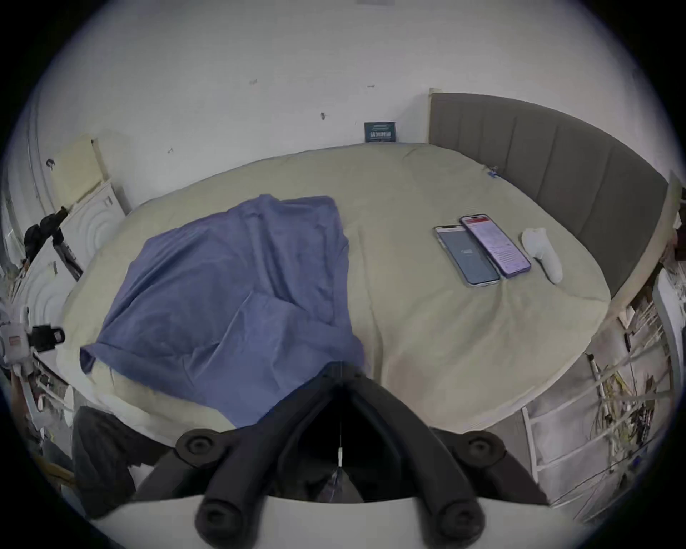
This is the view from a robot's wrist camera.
What's the z-distance of point (442, 327) from the camera? Report lengths in inches.
The camera is separated from point (442, 327) by 8.9 inches.

What's the z-distance of point (498, 376) from the camera? Report lengths in inches.
The camera is separated from point (498, 376) by 6.7 inches.

What's the z-distance of point (488, 215) from the camera? Report lengths in inches.
The camera is separated from point (488, 215) by 14.3 inches.

What's the z-distance of point (501, 147) from the camera? Report lengths in inches.
The camera is separated from point (501, 147) by 16.7 inches.

What's the z-distance of point (388, 162) from the camera? Report lengths in inches.
The camera is separated from point (388, 162) by 24.8 inches.

What's the z-distance of point (308, 176) from the camera? Report lengths in inches.
The camera is separated from point (308, 176) by 23.7 inches.

Tell me the distance from the camera to point (283, 156). Report lengths in inches.
The estimated depth of point (283, 156) from the camera is 36.6 inches.

What is the true 3D distance from point (501, 147) to point (283, 156)? Report lengths in inches.
The straight-line distance between point (501, 147) and point (283, 156) is 38.7 inches.

